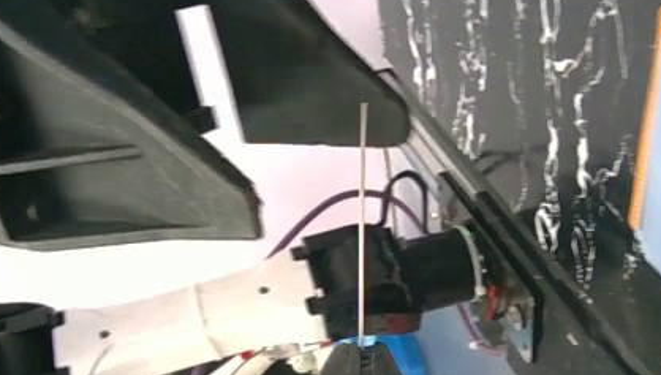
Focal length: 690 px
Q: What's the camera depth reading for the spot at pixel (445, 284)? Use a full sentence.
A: The spot at pixel (445, 284) lies at roughly 0.53 meters from the camera.
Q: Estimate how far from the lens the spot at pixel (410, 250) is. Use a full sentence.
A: From the lens, the spot at pixel (410, 250) is about 0.54 meters away.
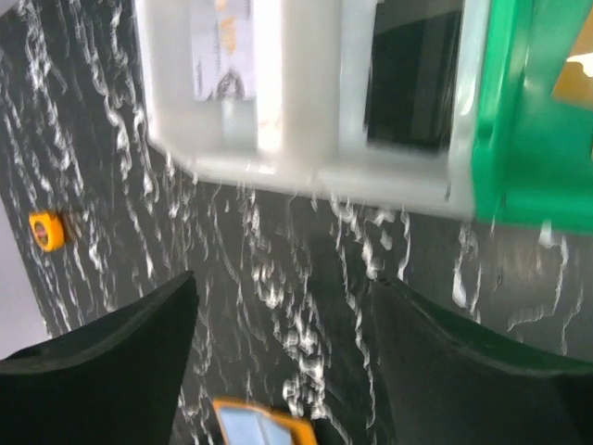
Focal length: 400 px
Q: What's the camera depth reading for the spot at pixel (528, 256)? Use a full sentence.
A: The spot at pixel (528, 256) lies at roughly 0.27 meters from the camera.
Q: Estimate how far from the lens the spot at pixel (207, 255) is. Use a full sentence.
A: From the lens, the spot at pixel (207, 255) is about 0.44 meters away.
